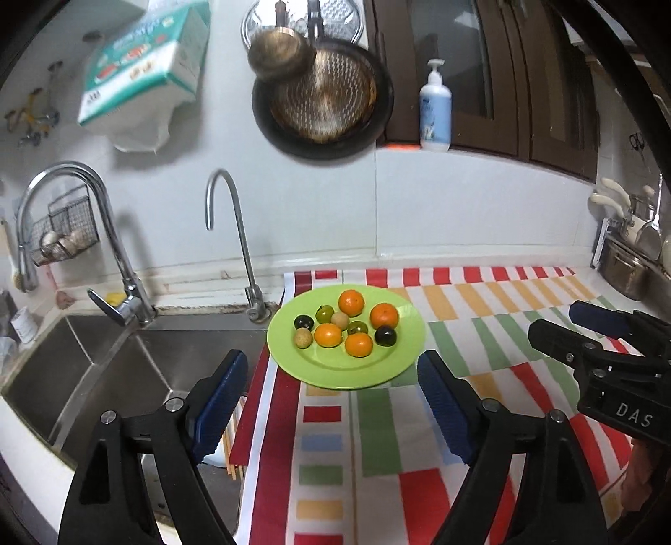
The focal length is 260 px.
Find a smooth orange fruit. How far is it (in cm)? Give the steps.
Location: (357, 345)
Edge pixels: (344, 345), (373, 345)
Size in the image = 373 - 344 = 29 px
Real size ≈ 3.5 cm
Distance from the camera = focal length × real size / size in the image = 260 × 3.5 / 29 = 31.4 cm
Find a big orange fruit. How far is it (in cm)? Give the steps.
Location: (383, 315)
Edge pixels: (369, 316), (398, 314)
Size in the image = √((398 - 369)² + (316 - 314)²) = 29 px
Real size ≈ 4.1 cm
Distance from the camera = focal length × real size / size in the image = 260 × 4.1 / 29 = 36.8 cm
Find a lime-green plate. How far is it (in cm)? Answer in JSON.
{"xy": [318, 366], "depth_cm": 30.6}
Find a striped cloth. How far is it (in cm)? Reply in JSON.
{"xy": [362, 466], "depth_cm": 19.7}
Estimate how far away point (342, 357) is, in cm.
32.4
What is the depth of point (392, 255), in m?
0.490
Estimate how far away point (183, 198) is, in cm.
42.1
